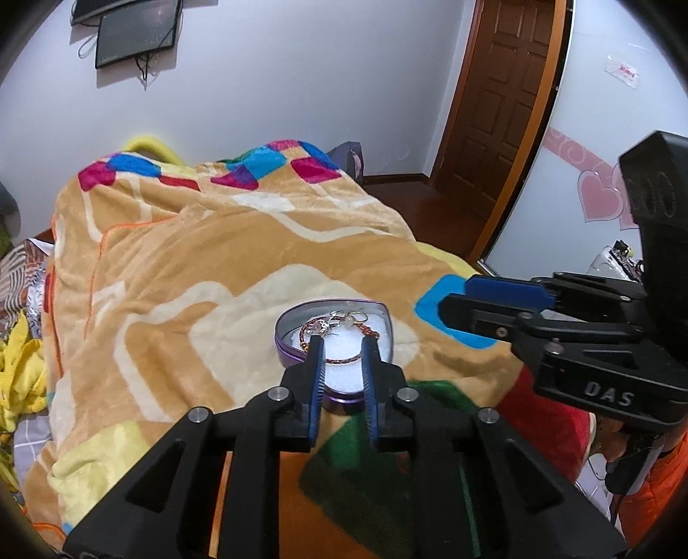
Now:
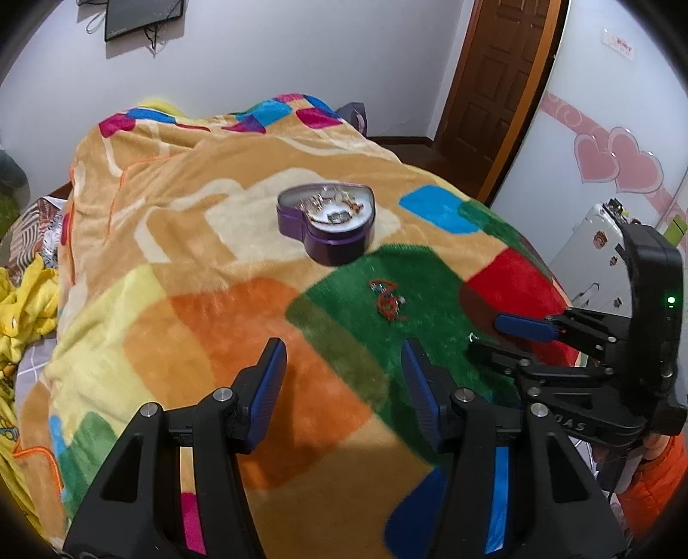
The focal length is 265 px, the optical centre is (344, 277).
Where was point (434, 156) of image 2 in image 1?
[430, 194]
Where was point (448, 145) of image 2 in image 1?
[444, 181]
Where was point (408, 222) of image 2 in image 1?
[427, 340]
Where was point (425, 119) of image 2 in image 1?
[421, 155]
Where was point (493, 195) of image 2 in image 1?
[495, 237]
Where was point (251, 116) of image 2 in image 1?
[243, 166]
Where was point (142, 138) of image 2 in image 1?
[122, 196]
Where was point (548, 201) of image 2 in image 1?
[551, 242]
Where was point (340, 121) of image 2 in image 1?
[338, 174]
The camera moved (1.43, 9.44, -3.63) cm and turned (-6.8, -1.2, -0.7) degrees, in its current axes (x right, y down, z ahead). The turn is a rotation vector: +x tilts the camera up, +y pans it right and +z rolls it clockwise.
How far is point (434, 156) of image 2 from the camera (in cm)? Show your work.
Match in image 1: (430, 194)
Lens distortion: too large to triangulate
Depth ~ 193.9 cm
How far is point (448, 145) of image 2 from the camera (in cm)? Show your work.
Match in image 1: (444, 181)
Lens distortion: too large to triangulate
Depth ~ 188.7 cm
